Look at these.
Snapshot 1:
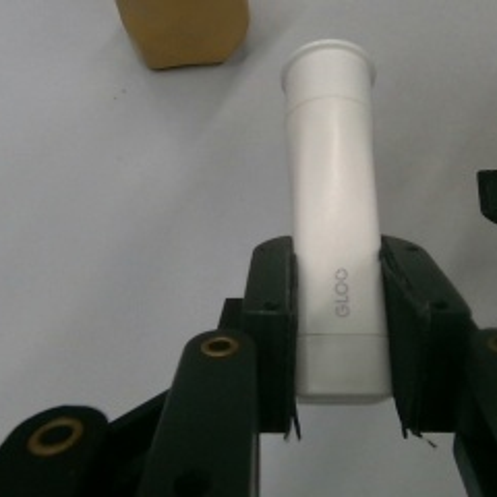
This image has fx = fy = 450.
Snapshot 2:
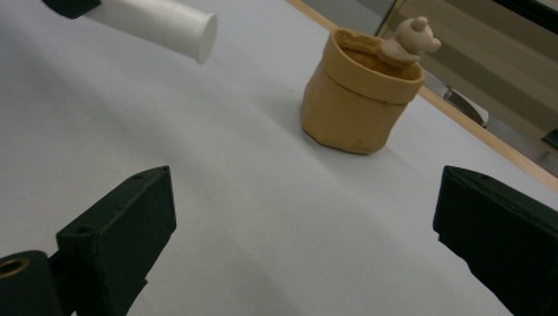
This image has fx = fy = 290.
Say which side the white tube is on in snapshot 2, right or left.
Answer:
left
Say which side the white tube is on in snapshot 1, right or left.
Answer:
right
